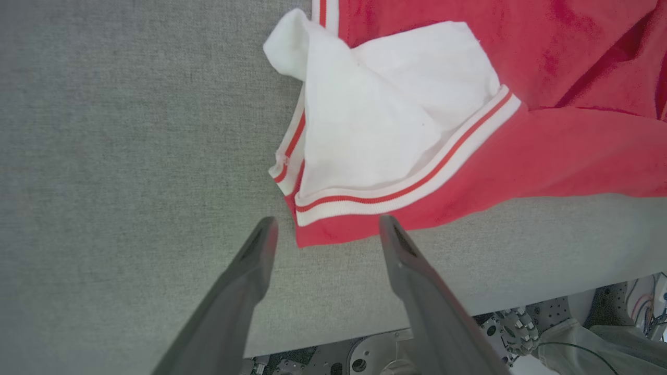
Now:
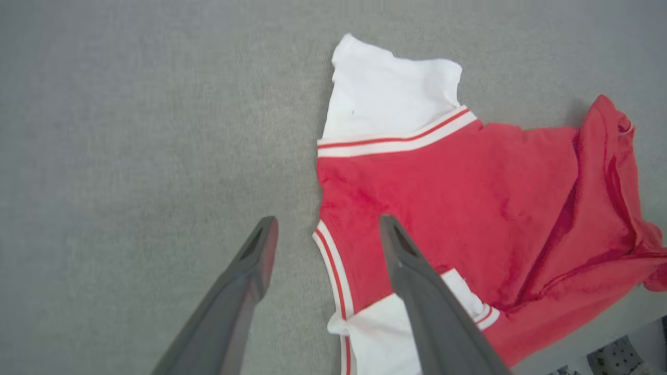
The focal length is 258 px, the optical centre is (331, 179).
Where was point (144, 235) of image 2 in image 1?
[142, 21]
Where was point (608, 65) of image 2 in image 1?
out of view
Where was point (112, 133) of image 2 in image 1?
out of view
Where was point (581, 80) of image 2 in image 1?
out of view
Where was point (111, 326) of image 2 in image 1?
[76, 131]
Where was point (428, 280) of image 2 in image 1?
on the gripper
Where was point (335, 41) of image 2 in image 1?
out of view
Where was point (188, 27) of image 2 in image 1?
out of view
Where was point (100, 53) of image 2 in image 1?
out of view
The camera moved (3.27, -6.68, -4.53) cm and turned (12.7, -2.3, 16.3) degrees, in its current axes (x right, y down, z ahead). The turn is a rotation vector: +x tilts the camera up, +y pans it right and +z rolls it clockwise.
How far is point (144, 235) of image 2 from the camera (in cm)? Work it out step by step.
Same point in image 1: (142, 21)
Lens distortion: too large to triangulate
Estimated depth ≈ 19.9 cm
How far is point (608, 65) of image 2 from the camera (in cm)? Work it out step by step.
Same point in image 1: out of view, so can't triangulate
Estimated depth ≈ 34.8 cm
